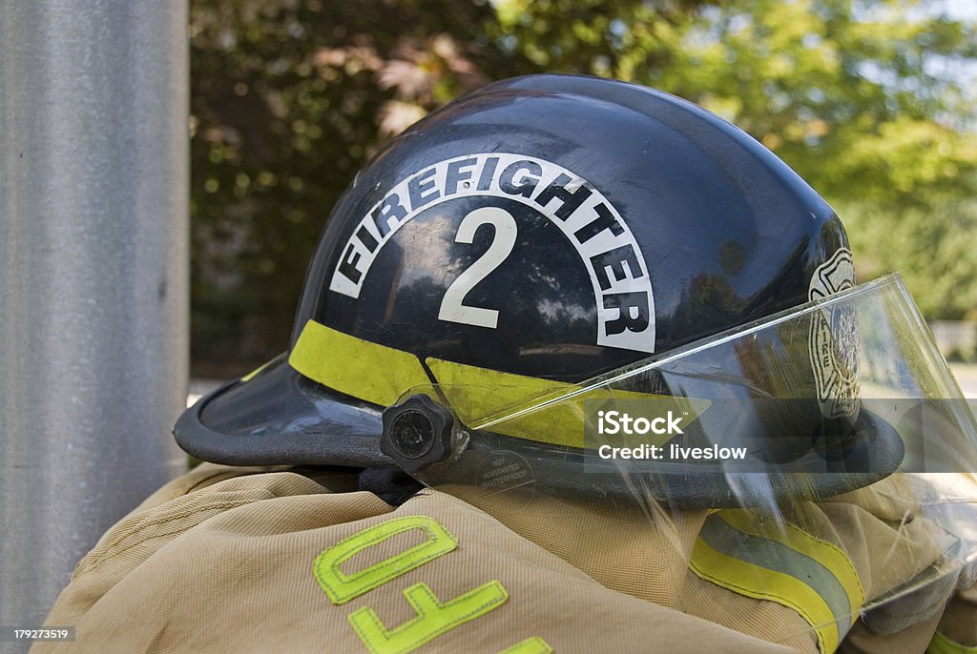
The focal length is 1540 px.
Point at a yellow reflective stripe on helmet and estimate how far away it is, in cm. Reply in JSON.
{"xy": [461, 387], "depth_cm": 68.0}
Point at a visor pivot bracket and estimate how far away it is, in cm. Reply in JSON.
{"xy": [416, 433], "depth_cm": 66.5}
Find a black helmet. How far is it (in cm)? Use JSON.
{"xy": [568, 310], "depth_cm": 71.7}
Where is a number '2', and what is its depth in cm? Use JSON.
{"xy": [479, 267], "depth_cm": 73.2}
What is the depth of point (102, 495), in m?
0.763
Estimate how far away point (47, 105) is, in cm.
74.8
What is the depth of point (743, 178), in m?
0.731
